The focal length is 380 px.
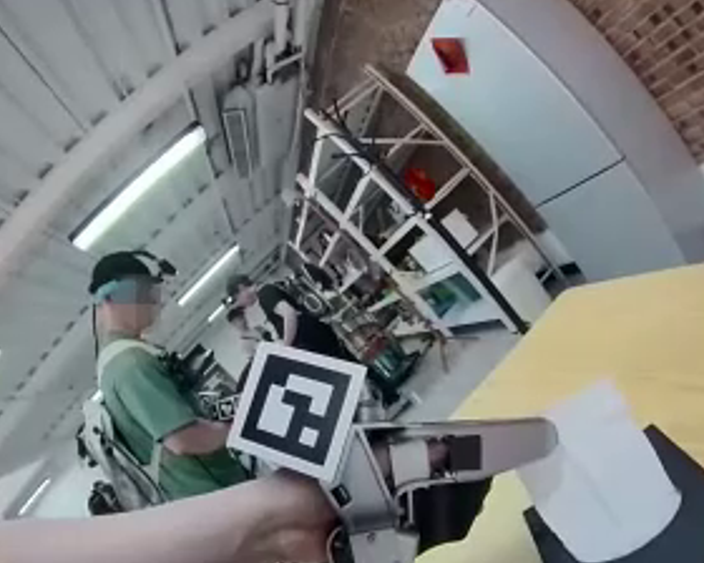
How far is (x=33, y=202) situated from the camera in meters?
1.996

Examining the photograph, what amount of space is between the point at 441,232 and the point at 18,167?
2.415m

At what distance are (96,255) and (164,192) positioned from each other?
2.853 feet

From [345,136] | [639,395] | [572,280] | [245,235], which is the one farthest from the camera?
[245,235]

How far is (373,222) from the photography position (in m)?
3.666

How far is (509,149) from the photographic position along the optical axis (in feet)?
5.378

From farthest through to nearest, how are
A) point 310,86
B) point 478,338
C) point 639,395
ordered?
1. point 310,86
2. point 478,338
3. point 639,395

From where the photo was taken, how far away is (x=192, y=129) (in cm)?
251.4

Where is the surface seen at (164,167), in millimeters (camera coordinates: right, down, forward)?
(-1267, -849, 2518)

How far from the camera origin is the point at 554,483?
0.196 m

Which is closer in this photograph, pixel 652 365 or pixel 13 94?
pixel 652 365

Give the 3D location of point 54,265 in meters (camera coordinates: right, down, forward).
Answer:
(-2.432, -0.261, 2.662)

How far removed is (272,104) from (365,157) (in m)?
1.768

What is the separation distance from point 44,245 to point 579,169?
3302 millimetres

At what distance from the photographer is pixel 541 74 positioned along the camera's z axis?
1.291m

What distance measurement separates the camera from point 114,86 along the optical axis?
6.803 ft

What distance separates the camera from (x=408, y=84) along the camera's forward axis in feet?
8.587

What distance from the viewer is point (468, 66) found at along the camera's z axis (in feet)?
4.877

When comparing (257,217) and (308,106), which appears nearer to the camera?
(308,106)

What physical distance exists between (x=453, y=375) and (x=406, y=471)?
105.25 inches

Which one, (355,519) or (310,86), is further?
(310,86)

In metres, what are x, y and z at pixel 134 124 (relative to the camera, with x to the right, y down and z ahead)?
(-1.342, -1.077, 2.243)

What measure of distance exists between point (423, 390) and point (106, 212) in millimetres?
2653
